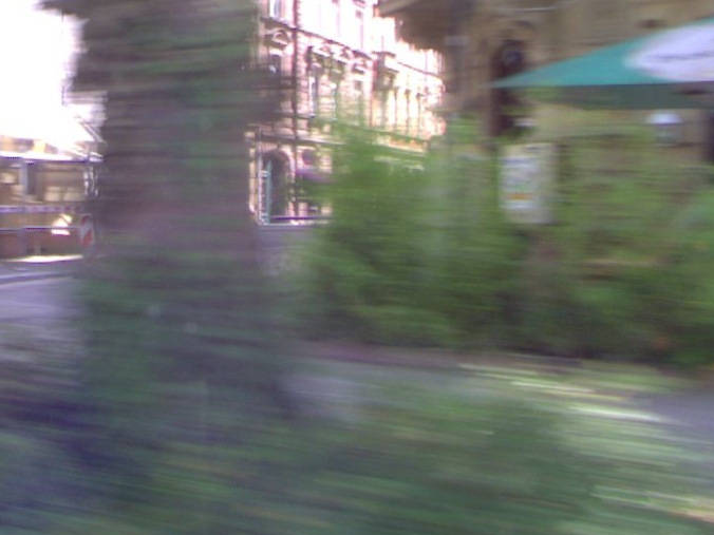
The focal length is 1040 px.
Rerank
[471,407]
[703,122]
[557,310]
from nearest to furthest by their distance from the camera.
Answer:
[471,407] → [557,310] → [703,122]

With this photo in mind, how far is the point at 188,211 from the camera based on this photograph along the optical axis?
301 centimetres

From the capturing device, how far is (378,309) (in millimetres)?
9322

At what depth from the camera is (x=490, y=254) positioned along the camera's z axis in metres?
8.94

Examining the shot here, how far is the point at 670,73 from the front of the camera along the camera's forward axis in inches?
391

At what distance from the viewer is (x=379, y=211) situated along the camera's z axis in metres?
9.54

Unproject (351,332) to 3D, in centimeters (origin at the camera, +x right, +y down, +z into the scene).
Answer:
(-7, 54, 925)

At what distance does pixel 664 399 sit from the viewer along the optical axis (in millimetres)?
8151

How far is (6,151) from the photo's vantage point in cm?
2430

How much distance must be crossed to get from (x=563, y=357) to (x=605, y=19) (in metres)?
6.87

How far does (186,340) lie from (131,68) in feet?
2.60

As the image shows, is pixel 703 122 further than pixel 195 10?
Yes

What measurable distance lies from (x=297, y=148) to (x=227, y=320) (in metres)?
1.06

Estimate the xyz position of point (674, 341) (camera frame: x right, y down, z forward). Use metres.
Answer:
(2.33, 0.53, 8.67)

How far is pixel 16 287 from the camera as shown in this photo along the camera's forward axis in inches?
739

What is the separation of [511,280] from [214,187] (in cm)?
613

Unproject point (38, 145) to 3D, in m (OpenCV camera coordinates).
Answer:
(-7.61, -2.83, 24.02)

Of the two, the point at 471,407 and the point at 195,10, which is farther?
the point at 471,407

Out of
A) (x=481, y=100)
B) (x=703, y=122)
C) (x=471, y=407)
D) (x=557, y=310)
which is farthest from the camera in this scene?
(x=481, y=100)

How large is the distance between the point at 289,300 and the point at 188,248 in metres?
0.36

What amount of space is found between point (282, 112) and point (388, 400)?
4.59 meters

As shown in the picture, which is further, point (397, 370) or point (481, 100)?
point (481, 100)

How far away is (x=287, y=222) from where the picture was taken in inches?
131
